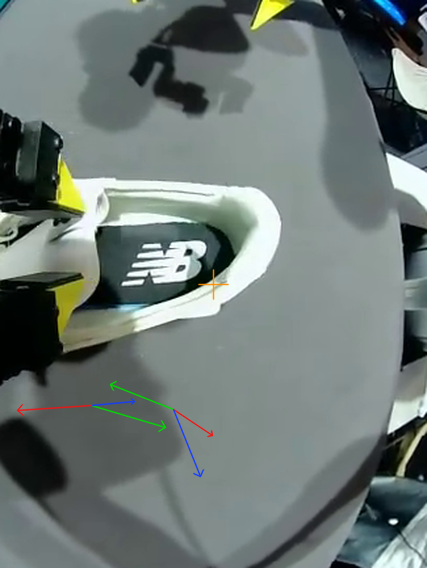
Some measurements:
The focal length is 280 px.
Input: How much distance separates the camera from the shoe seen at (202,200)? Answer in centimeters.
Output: 15.6 centimeters
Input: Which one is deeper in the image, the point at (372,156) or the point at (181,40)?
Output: The point at (372,156)
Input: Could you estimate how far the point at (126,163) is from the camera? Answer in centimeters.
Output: 22.2 centimeters
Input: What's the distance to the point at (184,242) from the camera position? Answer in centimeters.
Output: 19.1 centimeters
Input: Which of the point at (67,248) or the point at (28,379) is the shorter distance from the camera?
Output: The point at (67,248)
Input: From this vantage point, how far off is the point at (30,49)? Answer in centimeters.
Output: 18.5 centimeters
